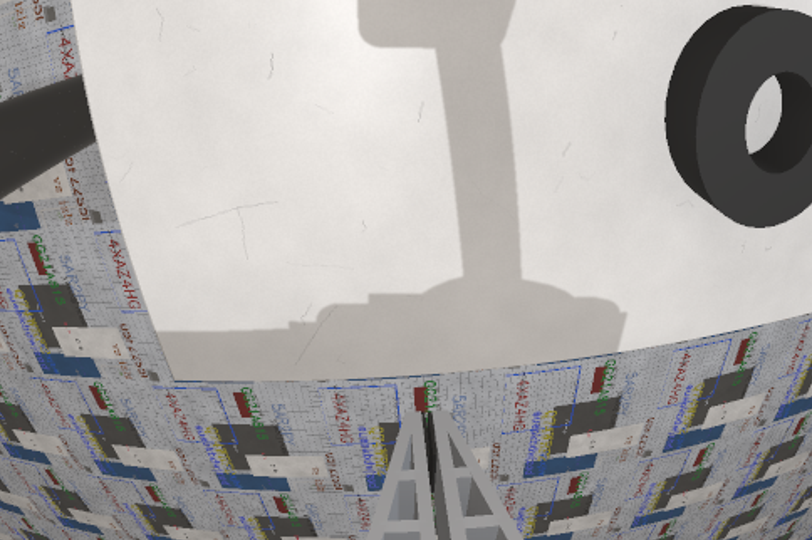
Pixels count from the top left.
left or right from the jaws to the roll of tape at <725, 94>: right
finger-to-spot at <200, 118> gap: 4 inches
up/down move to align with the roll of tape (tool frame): up: 3 inches
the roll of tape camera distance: 5 inches
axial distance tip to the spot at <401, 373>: 2 inches
